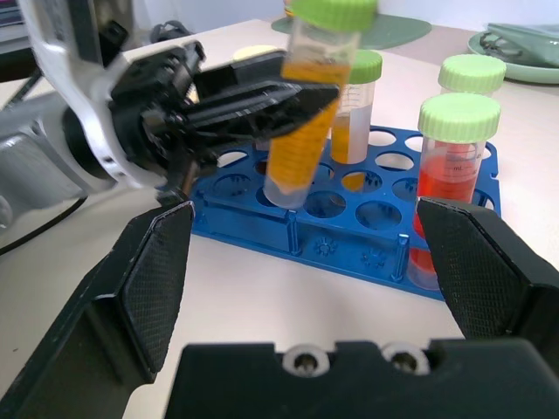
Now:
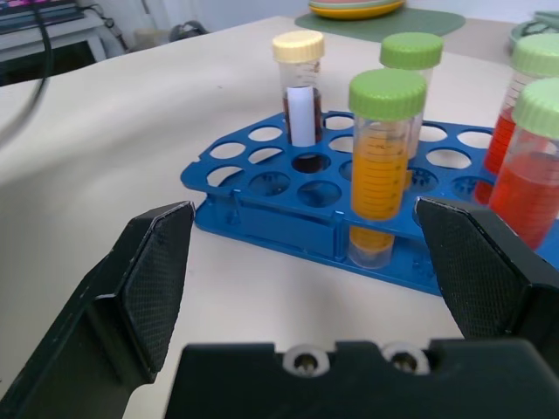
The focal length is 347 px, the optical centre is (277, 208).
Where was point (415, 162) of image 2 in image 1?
[365, 165]
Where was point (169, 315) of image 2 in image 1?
on the gripper
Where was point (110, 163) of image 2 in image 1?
hidden
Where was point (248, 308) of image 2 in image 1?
[212, 299]
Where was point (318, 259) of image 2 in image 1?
[277, 254]
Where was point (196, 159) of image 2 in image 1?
hidden
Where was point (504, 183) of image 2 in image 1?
[426, 185]
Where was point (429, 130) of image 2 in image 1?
[383, 134]
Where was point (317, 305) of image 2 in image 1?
[274, 295]
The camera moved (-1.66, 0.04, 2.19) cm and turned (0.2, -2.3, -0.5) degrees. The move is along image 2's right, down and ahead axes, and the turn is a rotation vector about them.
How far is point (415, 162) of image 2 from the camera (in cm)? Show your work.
Match in image 1: (365, 165)
Lens distortion: small
With the camera's turn undone = (365, 165) rotated by (-0.2, 2.3, 0.5) degrees = (380, 167)
Disparity in x = 380 − 415 = -35 px
Pixels from centre = 380 − 277 = 103 px
Depth = (focal length × move right − pixels from centre × move ahead) / disparity = (347 × (-1.66) − 103 × 2.19) / (-35) = (-576.02 − 225.57) / (-35) = -801.59 / (-35) = 22.9 cm
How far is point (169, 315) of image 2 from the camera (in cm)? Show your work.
Match in image 1: it moves with the camera, so can't triangulate
Depth ≈ 7.9 cm
